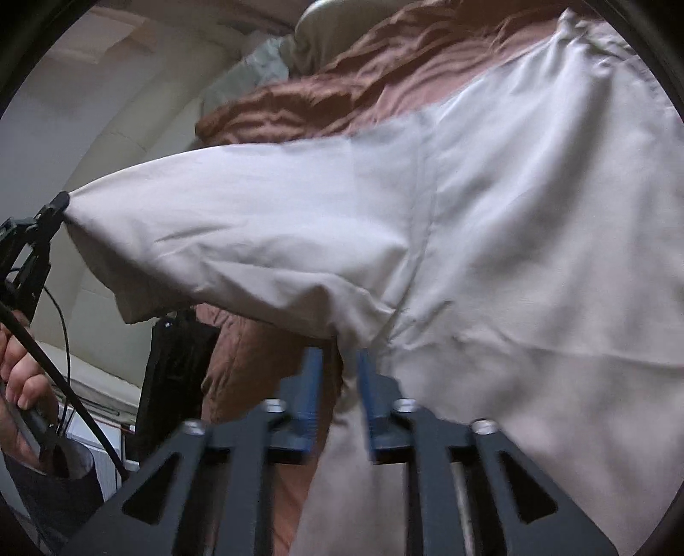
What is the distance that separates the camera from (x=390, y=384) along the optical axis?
0.090 m

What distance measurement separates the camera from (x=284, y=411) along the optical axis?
2.95 inches

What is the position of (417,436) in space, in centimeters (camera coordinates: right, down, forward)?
(2.1, 4.0, 6.3)

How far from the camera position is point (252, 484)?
1.81 inches

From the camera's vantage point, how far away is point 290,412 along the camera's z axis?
75 mm

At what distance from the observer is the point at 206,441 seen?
0.060m

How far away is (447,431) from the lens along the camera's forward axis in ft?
0.222

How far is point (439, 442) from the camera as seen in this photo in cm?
6.1

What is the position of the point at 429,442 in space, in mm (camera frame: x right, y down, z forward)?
(23, 40, 60)

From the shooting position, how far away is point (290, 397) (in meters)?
0.083

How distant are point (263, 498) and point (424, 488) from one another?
0.036m

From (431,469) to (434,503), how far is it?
0.034 feet
